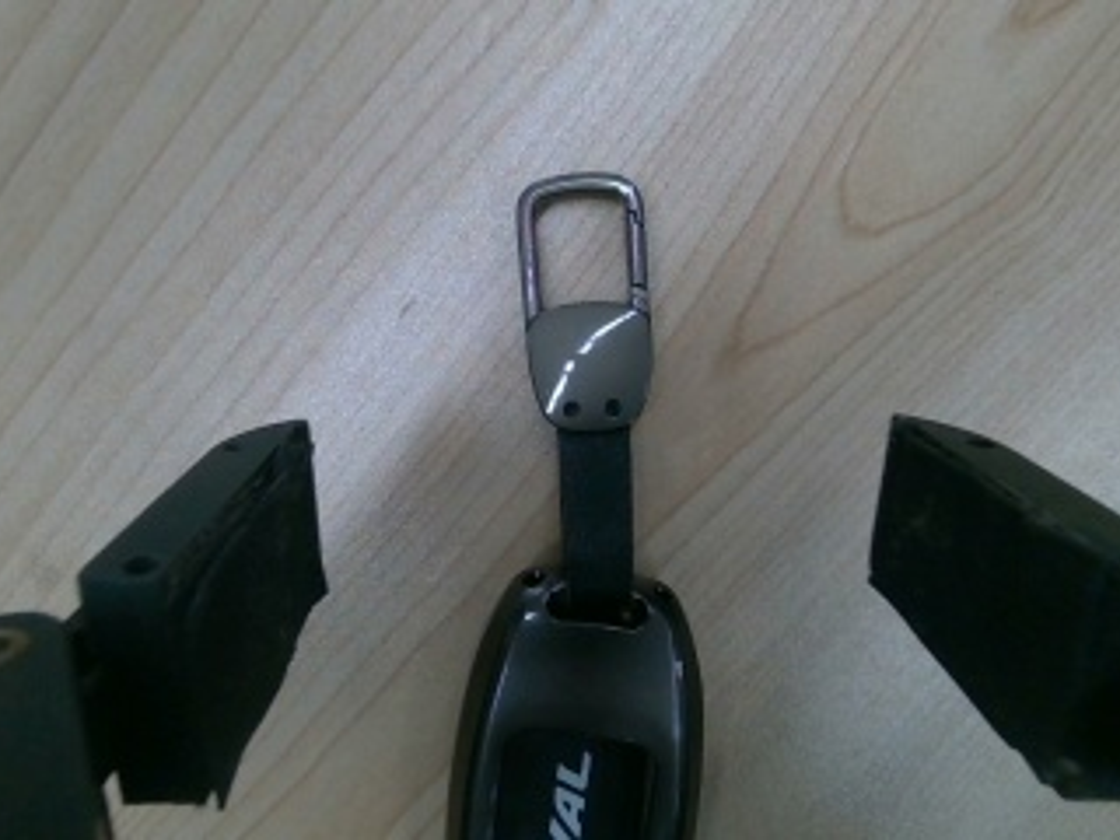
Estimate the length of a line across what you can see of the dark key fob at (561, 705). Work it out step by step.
Real size: about 3.9 cm
Opposite edges: (467, 705), (701, 705)
Size in pixels = 701 - 467 = 234 px
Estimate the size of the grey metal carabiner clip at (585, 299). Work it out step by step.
Real size: about 4.3 cm
Opposite edges: (577, 177), (594, 428)
Size in pixels = sqrt((594 - 577)^2 + (428 - 177)^2) = 252 px
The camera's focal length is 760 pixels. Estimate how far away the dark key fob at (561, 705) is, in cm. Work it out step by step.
Distance from the camera = focal length * real size / size in pixels = 760 * 3.9 / 234 = 12.7 cm
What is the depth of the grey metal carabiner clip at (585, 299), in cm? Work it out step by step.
Distance from the camera = focal length * real size / size in pixels = 760 * 4.3 / 252 = 13.0 cm
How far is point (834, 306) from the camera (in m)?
0.13
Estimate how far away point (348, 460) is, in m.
0.14
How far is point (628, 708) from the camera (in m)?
0.12
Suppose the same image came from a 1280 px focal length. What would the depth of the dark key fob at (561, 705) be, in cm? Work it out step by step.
Distance from the camera = focal length * real size / size in pixels = 1280 * 3.9 / 234 = 21.3 cm
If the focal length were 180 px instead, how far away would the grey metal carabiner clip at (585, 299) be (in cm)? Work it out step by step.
Distance from the camera = focal length * real size / size in pixels = 180 * 4.3 / 252 = 3.1 cm
